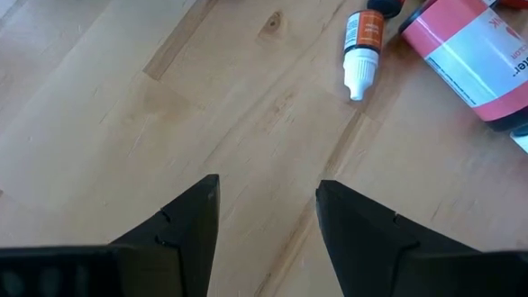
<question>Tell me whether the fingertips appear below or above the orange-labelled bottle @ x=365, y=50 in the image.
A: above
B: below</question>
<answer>B</answer>
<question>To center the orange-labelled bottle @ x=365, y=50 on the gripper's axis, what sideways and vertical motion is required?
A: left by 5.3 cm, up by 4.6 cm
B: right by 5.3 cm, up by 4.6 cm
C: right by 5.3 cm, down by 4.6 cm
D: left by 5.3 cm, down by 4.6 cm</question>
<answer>B</answer>
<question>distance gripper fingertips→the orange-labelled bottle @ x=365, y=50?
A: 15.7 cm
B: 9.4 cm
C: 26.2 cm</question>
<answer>B</answer>
